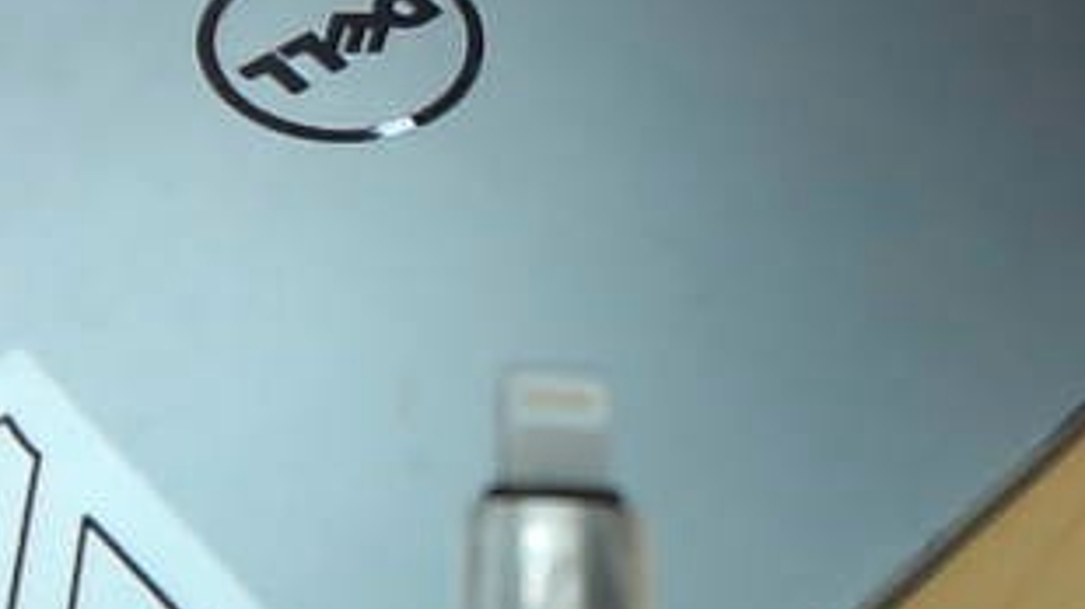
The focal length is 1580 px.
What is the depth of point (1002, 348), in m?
0.213
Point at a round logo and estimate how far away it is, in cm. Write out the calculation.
Position in the image: (327, 43)
Edge pixels: (197, 43), (481, 43)
Size in the image = 481 - 197 = 284 px
True size ~ 4.0 cm
Depth = focal length * true size / size in the image = 1580 * 4.0 / 284 = 22.3 cm
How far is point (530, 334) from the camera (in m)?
0.206
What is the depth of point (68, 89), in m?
0.220
